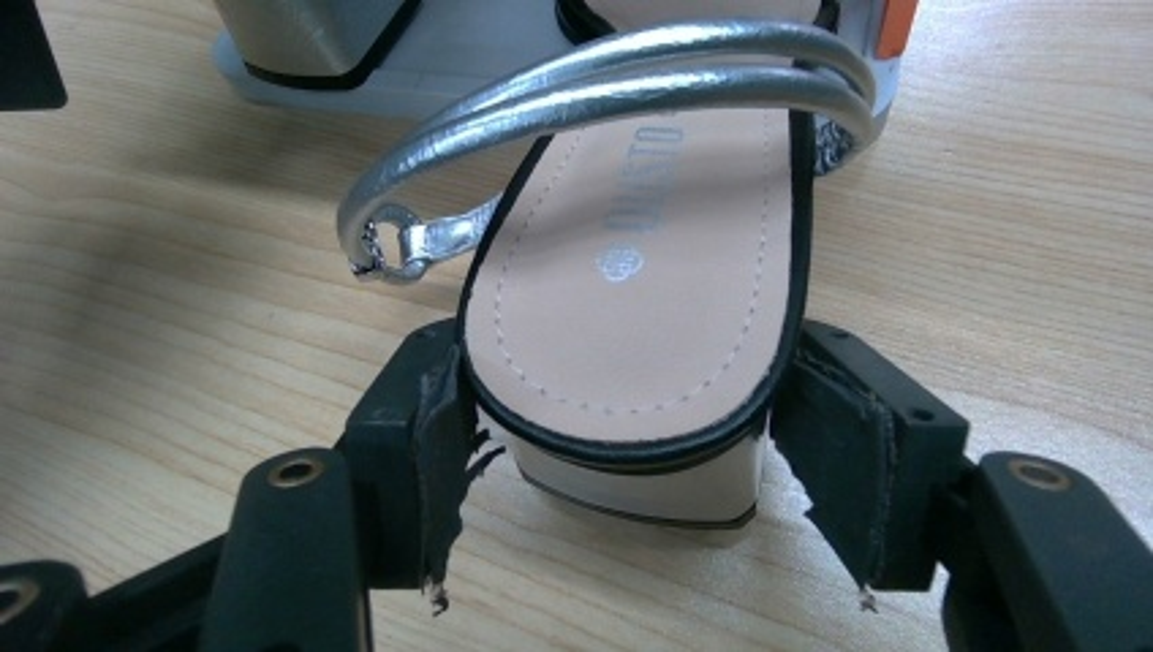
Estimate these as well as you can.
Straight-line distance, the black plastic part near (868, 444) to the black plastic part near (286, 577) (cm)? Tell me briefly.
Straight line: 7.4 cm.
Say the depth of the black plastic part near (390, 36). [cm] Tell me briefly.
20.5 cm, roughly.
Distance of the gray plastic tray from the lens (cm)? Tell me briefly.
Estimated at 20.3 cm.
